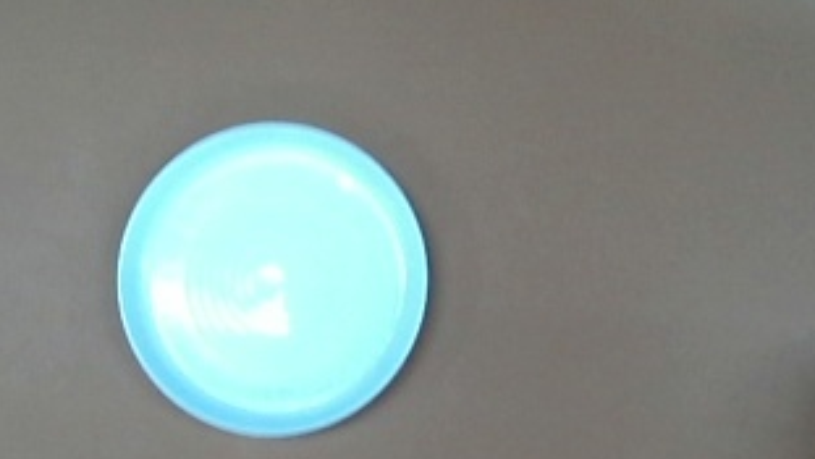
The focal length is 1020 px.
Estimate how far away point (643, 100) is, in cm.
62.0
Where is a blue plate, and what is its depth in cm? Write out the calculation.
Position in the image: (271, 274)
Opposite edges: (272, 124), (272, 436)
Apparent size = 436 - 124 = 312 px
Physical size ≈ 18.7 cm
Distance from the camera = focal length × physical size / apparent size = 1020 × 18.7 / 312 = 61.1 cm
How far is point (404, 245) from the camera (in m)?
0.61
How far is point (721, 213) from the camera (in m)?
0.62
